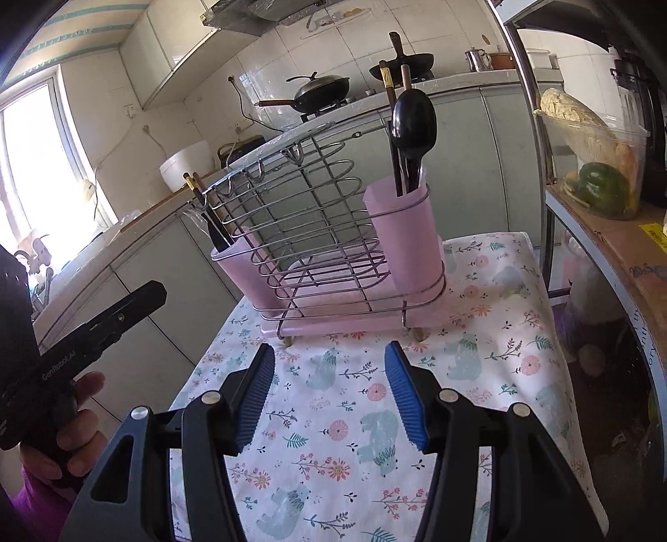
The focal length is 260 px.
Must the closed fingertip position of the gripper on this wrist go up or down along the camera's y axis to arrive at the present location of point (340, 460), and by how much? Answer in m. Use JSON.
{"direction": "down", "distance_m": 0.126}

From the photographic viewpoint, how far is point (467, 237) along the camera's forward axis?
0.361 meters

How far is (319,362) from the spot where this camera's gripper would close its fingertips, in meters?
0.192

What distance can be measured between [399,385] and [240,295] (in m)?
1.116

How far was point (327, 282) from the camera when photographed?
0.357 m

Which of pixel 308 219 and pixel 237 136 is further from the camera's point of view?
pixel 237 136

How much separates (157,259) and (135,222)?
165 mm

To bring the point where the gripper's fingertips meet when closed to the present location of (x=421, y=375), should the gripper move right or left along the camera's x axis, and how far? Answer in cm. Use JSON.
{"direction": "right", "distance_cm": 3.3}

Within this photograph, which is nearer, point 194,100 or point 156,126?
point 156,126

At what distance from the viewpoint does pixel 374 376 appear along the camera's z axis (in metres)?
0.264

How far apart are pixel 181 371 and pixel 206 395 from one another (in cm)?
92.1

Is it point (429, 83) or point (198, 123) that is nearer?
point (429, 83)

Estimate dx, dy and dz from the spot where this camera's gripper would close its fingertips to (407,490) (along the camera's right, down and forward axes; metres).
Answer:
(0.060, 0.129, 0.021)

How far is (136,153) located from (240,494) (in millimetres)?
1737

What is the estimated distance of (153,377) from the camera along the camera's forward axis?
0.679 metres

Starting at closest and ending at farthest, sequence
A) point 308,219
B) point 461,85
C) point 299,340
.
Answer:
point 299,340 < point 461,85 < point 308,219

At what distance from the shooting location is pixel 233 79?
120.9cm

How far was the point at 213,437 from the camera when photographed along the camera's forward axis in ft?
0.197

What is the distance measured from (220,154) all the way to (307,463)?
1459mm

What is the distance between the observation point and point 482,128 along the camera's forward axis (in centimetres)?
67.0

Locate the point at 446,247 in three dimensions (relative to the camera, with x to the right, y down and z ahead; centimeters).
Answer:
(17.6, -5.7, 36.6)

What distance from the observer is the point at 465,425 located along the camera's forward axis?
0.203 feet

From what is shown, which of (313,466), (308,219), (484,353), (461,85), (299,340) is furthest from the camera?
(308,219)

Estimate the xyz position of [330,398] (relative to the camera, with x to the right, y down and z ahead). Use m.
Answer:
(-0.002, 0.125, 0.263)

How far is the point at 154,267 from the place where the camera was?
751 mm

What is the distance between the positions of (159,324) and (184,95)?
5.516 ft

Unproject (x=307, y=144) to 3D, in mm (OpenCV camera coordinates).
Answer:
(-97, -559, 916)
